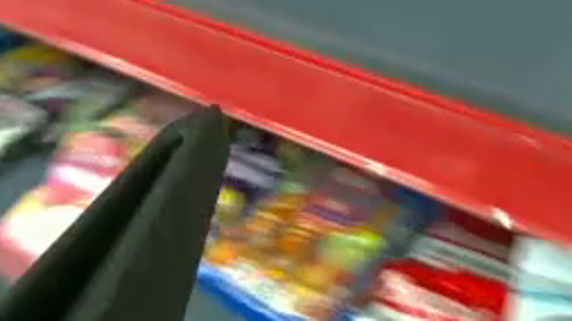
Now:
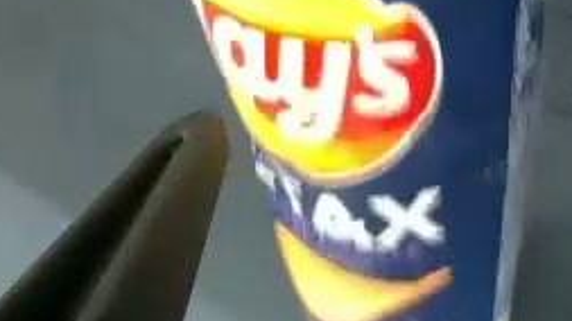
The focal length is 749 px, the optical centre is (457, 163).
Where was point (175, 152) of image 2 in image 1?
on the gripper
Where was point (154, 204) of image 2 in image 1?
on the gripper
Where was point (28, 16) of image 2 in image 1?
out of view
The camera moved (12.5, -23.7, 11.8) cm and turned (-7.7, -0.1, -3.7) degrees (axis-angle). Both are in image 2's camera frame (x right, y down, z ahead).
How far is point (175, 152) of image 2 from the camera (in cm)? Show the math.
Same point in image 1: it moves with the camera, so can't triangulate
Estimated depth ≈ 10.9 cm
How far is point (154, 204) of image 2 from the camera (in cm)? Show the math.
Same point in image 1: it moves with the camera, so can't triangulate
Estimated depth ≈ 9.9 cm
